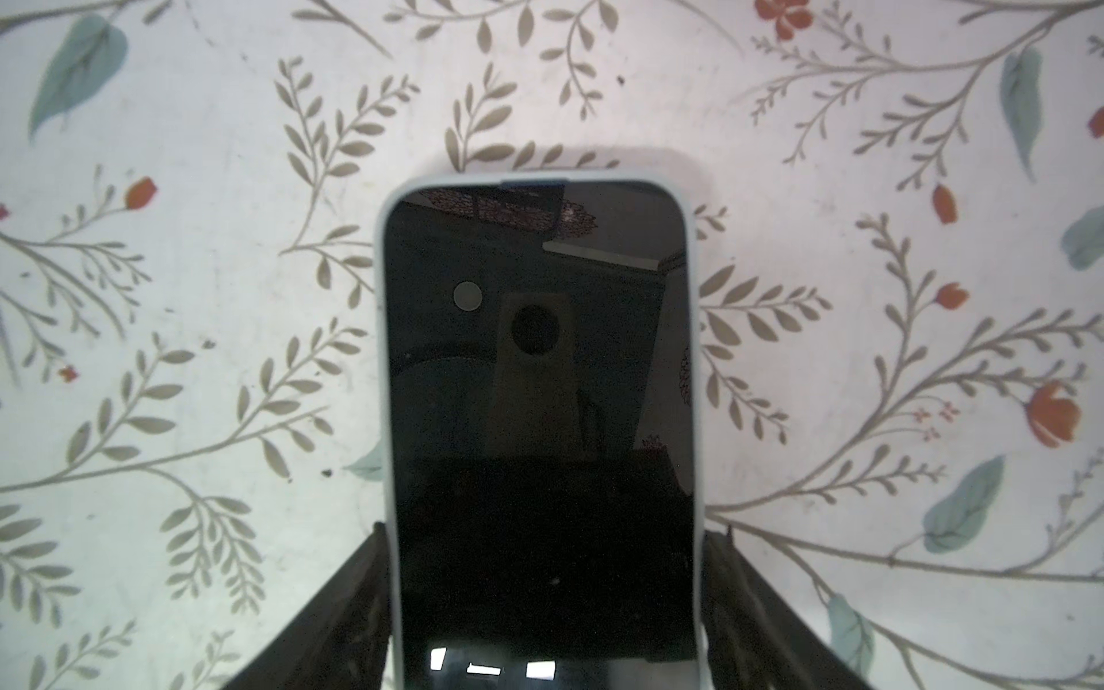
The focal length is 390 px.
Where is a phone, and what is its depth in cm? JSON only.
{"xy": [538, 343], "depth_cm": 9.6}
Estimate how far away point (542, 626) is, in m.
0.097
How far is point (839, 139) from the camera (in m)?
0.106
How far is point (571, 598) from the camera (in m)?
0.097
